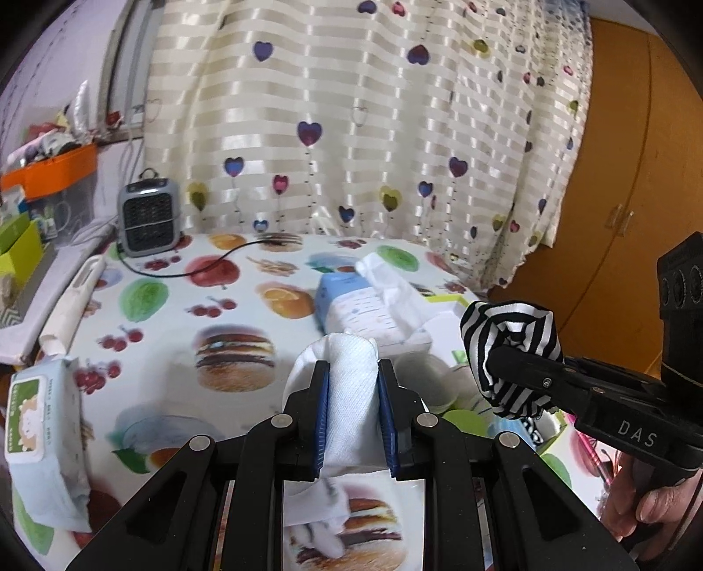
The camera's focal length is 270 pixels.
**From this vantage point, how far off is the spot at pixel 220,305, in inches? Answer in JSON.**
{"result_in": 13.4}

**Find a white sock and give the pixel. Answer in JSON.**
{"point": [352, 387]}

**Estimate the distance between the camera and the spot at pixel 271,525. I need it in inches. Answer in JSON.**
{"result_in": 1.6}

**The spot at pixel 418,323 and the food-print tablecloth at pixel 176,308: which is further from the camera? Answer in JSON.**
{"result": "food-print tablecloth at pixel 176,308"}

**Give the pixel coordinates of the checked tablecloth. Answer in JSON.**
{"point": null}

